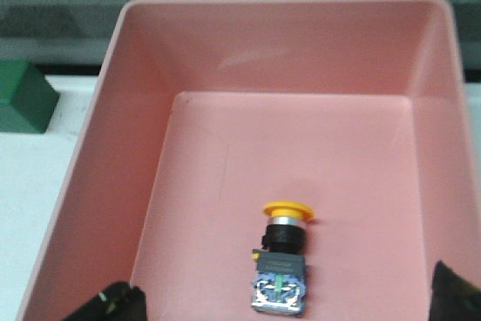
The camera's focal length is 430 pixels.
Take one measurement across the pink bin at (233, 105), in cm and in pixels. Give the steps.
True size: about 23.3 cm
Opposite edges: (57, 204), (480, 204)
Size in the image = 480 - 57 = 423 px
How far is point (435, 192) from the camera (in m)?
0.30
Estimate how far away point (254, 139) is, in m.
0.38
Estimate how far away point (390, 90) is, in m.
0.38
